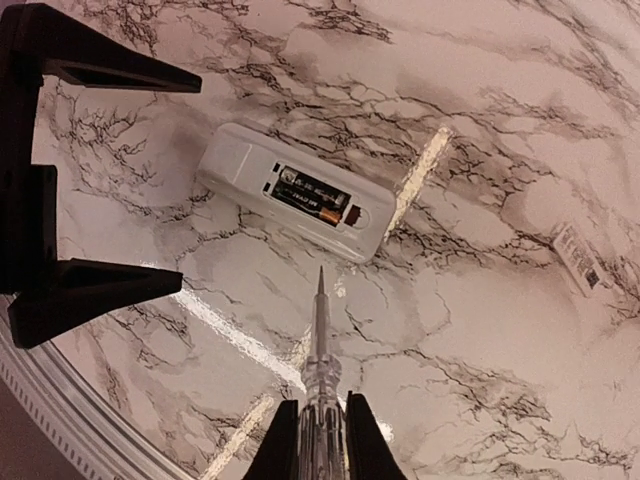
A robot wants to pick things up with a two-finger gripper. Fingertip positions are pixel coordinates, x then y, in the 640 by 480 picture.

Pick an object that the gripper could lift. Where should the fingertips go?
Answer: [[270, 236], [316, 142]]

